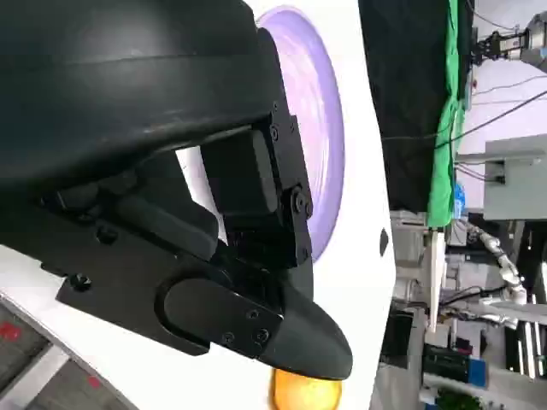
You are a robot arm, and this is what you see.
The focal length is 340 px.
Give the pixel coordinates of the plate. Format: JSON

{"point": [329, 112]}

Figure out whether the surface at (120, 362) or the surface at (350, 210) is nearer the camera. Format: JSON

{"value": "surface at (120, 362)"}

